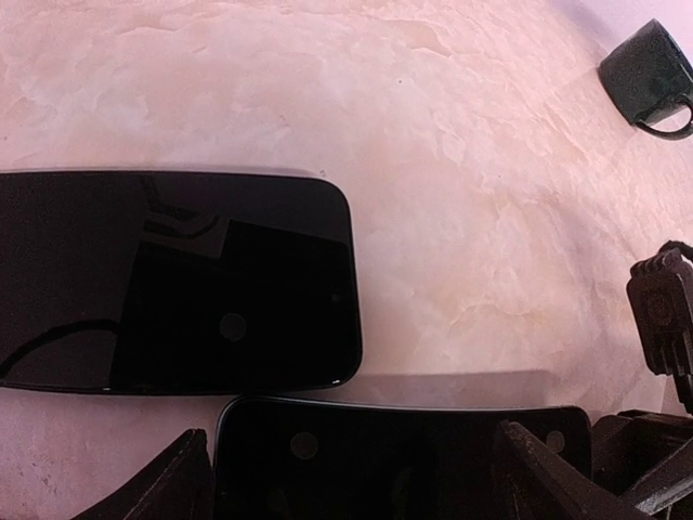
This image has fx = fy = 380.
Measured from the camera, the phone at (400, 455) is 4.4 in away.
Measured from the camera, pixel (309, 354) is 4.5 in away.
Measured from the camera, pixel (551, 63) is 9.9 in away.
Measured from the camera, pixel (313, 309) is 4.7 in away.
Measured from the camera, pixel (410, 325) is 5.6 in away.
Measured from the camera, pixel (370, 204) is 5.9 in away.
